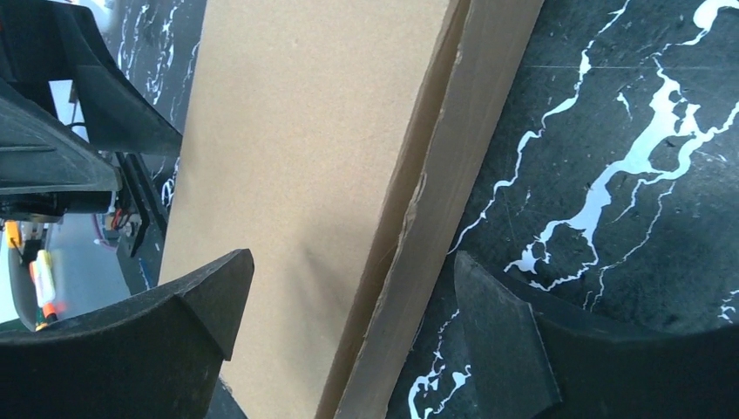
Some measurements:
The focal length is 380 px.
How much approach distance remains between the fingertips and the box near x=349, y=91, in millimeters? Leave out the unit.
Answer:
52
